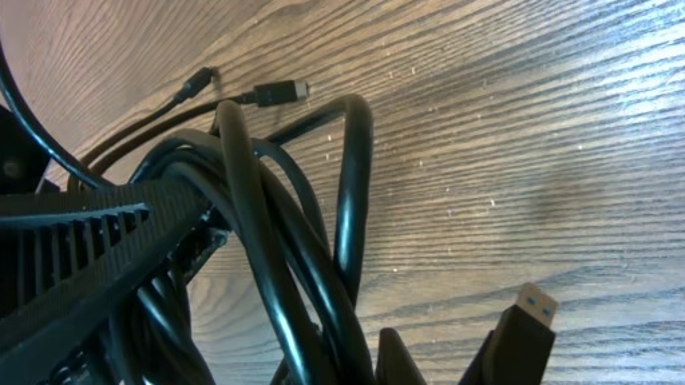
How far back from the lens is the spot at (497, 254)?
19.0 cm.

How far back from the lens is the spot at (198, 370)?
12.9 cm.

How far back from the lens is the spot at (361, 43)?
21.5 cm.

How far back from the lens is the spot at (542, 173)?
16.9 cm.

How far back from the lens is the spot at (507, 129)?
17.5 cm.

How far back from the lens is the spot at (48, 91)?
54.3 cm.

